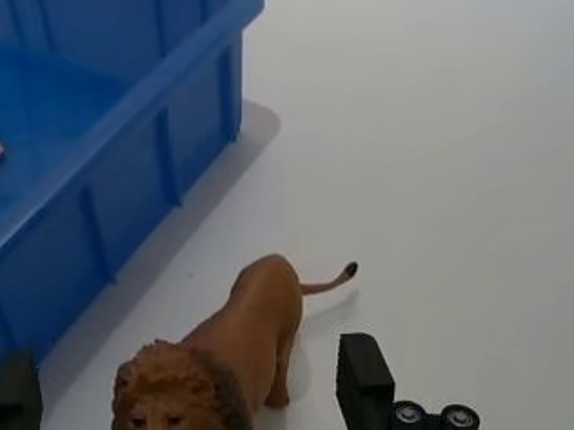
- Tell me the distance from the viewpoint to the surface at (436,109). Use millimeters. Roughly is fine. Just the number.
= 348
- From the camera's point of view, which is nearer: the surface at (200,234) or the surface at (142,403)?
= surface at (142,403)
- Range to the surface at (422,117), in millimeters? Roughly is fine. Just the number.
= 344
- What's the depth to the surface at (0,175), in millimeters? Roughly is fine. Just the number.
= 306
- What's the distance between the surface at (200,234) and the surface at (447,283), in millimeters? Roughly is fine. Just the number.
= 95
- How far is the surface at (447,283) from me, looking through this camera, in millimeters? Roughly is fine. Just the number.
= 278
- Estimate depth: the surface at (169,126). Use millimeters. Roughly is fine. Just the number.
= 263
